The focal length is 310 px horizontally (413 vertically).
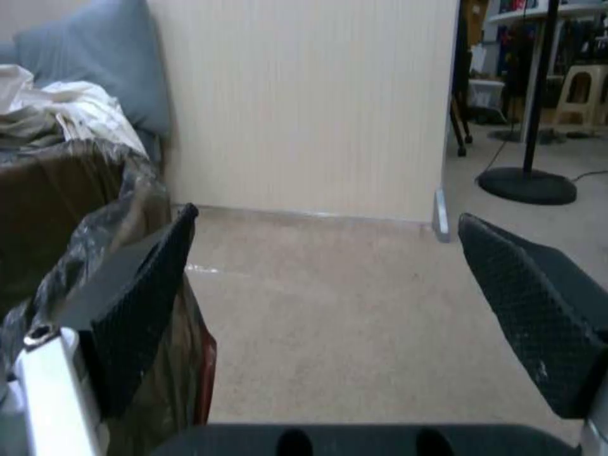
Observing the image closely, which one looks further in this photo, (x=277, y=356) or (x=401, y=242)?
(x=401, y=242)

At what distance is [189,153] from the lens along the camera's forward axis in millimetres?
1365

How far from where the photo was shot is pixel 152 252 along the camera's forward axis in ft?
0.32

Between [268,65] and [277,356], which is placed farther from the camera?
[268,65]

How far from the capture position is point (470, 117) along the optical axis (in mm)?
3151

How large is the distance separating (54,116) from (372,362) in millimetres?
1167

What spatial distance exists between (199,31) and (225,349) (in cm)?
97.1

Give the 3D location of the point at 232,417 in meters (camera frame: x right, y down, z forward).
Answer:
(-0.136, 0.260, 0.574)

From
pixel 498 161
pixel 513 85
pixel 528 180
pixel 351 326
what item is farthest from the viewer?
pixel 513 85

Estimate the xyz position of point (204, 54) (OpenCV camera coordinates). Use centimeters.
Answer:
(-40.3, -53.5, 122.9)

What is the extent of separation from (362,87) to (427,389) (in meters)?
0.83

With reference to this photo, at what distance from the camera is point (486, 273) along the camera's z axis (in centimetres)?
10.9

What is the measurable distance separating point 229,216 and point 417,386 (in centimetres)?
96.0

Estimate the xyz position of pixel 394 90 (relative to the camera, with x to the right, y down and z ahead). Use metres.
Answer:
(0.329, -0.387, 1.121)

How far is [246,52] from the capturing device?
119.4cm

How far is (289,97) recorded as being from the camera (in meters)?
1.21

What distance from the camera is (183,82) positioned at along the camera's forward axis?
1.28 m

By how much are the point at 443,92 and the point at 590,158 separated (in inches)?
63.92

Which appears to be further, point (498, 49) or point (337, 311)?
point (498, 49)

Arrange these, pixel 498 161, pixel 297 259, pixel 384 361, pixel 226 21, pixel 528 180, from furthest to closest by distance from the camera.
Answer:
1. pixel 498 161
2. pixel 528 180
3. pixel 226 21
4. pixel 297 259
5. pixel 384 361

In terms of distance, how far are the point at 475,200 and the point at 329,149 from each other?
0.74m

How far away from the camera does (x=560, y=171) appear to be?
5.810 feet

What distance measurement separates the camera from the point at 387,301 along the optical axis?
0.84m
